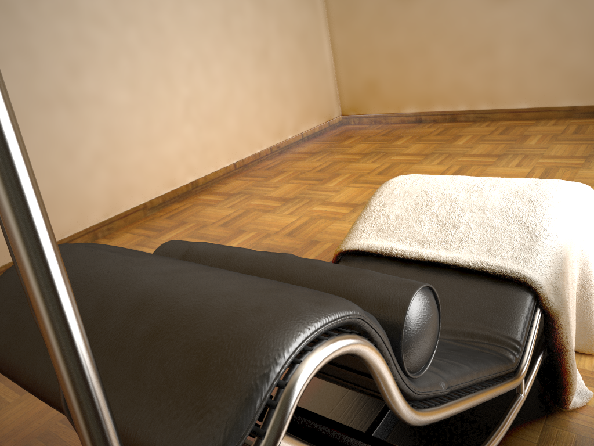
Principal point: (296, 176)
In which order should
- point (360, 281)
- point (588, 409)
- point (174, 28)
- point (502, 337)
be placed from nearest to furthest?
point (360, 281), point (502, 337), point (588, 409), point (174, 28)

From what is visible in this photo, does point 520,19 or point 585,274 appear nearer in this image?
point 585,274

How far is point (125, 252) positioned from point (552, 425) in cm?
117

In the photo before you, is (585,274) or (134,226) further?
(134,226)

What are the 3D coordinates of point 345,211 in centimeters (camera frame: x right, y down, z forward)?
(28, 20, 300)

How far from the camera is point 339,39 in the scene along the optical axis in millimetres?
5154

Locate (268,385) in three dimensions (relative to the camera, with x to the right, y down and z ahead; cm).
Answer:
(-3, 19, 45)

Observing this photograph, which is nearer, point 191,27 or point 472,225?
point 472,225

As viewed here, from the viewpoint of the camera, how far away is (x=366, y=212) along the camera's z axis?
1.64 m

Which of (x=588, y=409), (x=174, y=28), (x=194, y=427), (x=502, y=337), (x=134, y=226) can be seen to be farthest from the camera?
(x=174, y=28)

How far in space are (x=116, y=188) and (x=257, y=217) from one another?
3.20 ft

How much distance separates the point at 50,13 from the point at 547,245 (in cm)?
289

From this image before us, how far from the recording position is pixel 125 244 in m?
3.10

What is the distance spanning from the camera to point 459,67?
14.8ft

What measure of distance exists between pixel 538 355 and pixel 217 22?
3.43 meters

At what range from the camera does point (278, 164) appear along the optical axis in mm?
4312

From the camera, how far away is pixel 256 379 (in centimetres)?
45

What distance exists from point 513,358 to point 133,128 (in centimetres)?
290

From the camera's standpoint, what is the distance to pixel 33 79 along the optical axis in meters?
2.91

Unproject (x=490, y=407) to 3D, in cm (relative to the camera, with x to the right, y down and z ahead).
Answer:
(53, 63, 139)

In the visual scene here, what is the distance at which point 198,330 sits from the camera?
52 cm

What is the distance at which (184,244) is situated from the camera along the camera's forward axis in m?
1.00

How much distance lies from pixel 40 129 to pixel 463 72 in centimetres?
340
